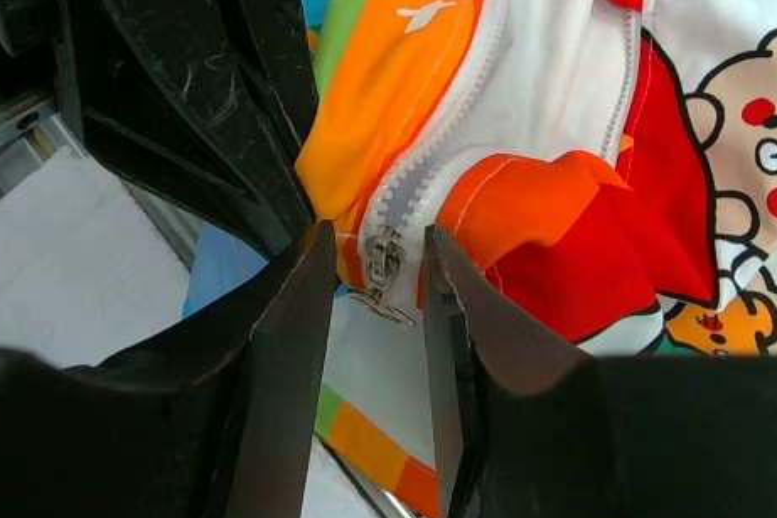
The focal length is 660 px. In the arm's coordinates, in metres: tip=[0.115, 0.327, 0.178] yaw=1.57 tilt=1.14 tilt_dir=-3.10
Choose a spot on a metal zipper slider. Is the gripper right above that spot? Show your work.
Metal zipper slider: pixel (383, 260)
Where the gripper would land: (384, 249)
Gap right in the image ≈ -0.001 m
Gap up in the image ≈ -0.003 m
Image right, in the arm's axes = (cos(yaw), sin(yaw)) = (cos(1.57), sin(1.57)) = (0.001, 1.000)
Image up, in the arm's axes = (-sin(yaw), cos(yaw)) = (-1.000, 0.001)
Move = gap right × image right + gap up × image up = -0.001 × (0.001, 1.000) + (-0.003) × (-1.000, 0.001) = (0.003, -0.001) m
New position = tip + move = (0.115, 0.327) + (0.003, -0.001) = (0.118, 0.326) m
Length of the move = √(0.003² + (-0.001)²) = 0.003 m
Lined up (within 0.02 m)? 0.003 < 0.02, so yes
